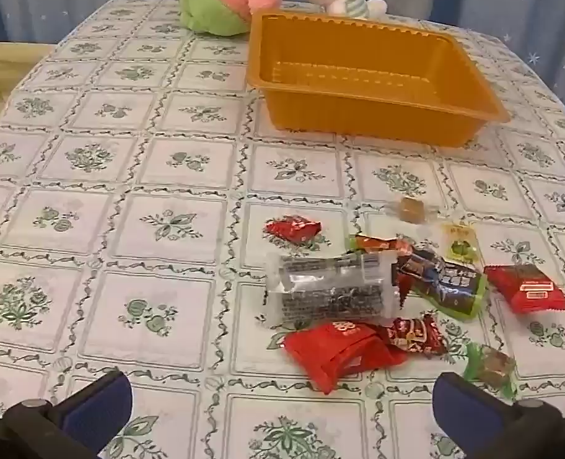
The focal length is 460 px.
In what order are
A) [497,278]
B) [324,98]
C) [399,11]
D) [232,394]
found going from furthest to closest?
1. [399,11]
2. [324,98]
3. [497,278]
4. [232,394]

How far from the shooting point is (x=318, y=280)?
0.960 ft

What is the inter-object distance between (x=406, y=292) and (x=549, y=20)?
2.897 feet

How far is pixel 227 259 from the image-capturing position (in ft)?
1.135

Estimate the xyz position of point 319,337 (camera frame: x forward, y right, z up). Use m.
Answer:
(0.279, 0.023, -0.066)

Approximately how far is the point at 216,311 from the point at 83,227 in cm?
13.9

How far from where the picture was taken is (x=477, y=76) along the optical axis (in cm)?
49.1

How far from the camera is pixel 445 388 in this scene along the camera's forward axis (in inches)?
4.81

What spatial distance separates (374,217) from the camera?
15.56 inches

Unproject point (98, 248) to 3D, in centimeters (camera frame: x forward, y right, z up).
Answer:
(34.1, -14.4, -1.3)

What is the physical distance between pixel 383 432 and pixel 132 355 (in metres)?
0.166

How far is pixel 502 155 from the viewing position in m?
0.497

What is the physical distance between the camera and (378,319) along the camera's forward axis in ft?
0.938

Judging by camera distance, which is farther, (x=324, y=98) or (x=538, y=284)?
(x=324, y=98)

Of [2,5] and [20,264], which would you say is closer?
[20,264]

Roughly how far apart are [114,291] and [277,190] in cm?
16.8

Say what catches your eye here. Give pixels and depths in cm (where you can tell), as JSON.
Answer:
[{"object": "empty orange plastic tray", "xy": [369, 114], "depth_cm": 44.2}, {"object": "green-wrapped candy", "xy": [490, 365], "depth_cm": 27.9}, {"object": "clear seaweed pack", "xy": [326, 291]}]

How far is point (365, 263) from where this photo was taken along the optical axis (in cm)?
28.8
